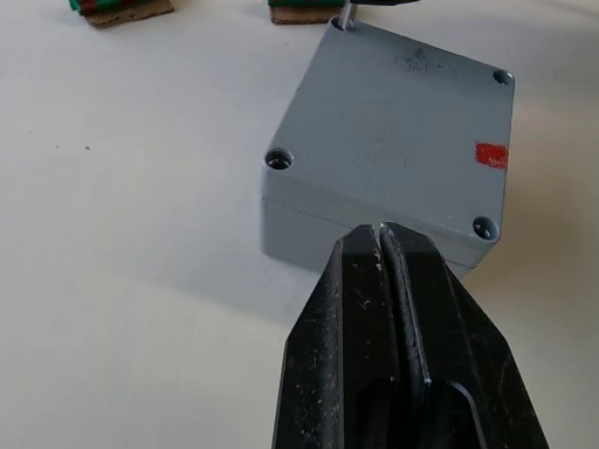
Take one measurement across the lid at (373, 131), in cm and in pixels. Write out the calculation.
Physical size ~ 7.1 cm
Endpoints: (291, 103), (504, 175)
Apparent size = sqrt((504 - 291)**2 + (175 - 103)**2) = 225 px
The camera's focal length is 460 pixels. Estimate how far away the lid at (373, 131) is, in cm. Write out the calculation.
Depth = focal length * physical size / apparent size = 460 * 7.1 / 225 = 14.5 cm
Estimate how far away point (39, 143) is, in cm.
18.4
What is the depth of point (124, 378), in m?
0.143
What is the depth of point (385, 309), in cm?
6.7
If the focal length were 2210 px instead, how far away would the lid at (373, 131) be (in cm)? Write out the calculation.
Depth = focal length * physical size / apparent size = 2210 * 7.1 / 225 = 69.7 cm
